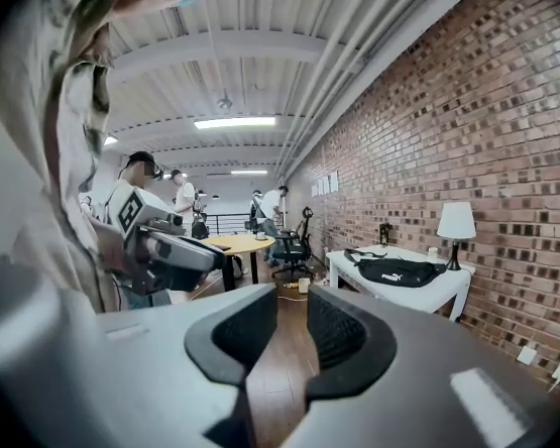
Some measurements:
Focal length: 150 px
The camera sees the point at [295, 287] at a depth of 2.04 m.
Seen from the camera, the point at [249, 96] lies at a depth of 1.99 m.
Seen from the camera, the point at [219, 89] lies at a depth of 1.75 m.
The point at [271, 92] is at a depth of 1.92 m.
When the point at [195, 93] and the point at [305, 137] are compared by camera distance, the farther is the point at [305, 137].
